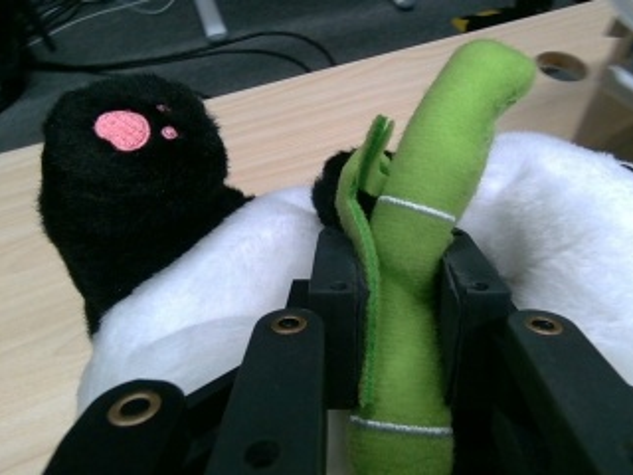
Prompt: How much distance separates the camera from the point at (335, 248)?
A) 2.2 cm
B) 9.0 cm
C) 4.5 cm
Response: B

Prompt: How much distance separates the camera from the point at (307, 97)?
A) 17.7 cm
B) 53.5 cm
C) 37.0 cm
D) 25.5 cm
Response: C

Prompt: How much distance separates the camera from the point at (125, 359)?
A) 8.7 cm
B) 6.0 cm
C) 4.1 cm
Response: A

Prompt: How much distance separates the camera from the point at (584, 436)?
A) 4.5 cm
B) 9.6 cm
Response: A

Prompt: How much distance separates the camera from the point at (444, 248)?
A) 4.9 cm
B) 8.6 cm
C) 2.8 cm
Response: B

Prompt: How much distance separates the camera from the point at (266, 329)?
A) 6.9 cm
B) 29.3 cm
C) 14.2 cm
Response: A

